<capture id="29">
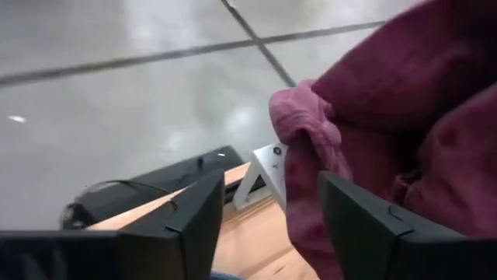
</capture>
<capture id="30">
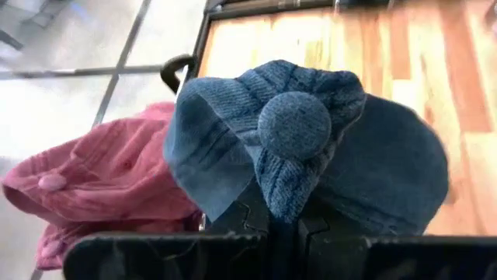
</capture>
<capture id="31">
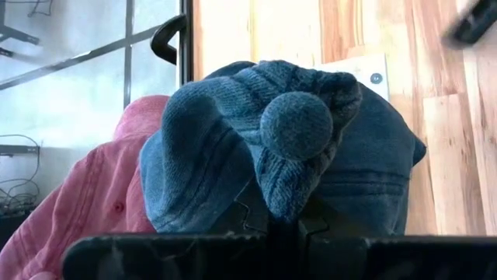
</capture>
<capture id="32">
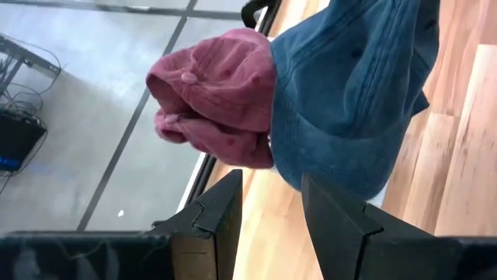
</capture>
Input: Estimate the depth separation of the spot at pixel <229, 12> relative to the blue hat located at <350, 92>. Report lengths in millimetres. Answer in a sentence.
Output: It's 1644 mm deeper.
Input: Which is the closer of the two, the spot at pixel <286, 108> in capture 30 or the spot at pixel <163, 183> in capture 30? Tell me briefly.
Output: The spot at pixel <286, 108> in capture 30, it seems.
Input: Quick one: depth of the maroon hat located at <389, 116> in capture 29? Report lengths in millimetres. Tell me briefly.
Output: About 187 mm.
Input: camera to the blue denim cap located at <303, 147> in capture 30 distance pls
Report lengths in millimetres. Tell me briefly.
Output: 72 mm or so.
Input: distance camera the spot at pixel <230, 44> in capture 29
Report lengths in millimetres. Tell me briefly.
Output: 1928 mm, roughly.
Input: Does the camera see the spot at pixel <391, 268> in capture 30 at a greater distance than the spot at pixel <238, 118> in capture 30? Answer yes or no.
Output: No
